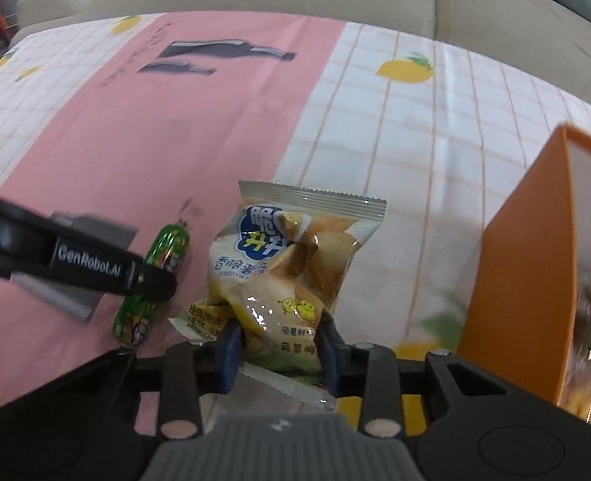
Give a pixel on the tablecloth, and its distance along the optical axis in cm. x=204, y=129, 29.6 centimeters
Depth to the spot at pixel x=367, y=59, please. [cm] 35.2
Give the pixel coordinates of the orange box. x=523, y=268
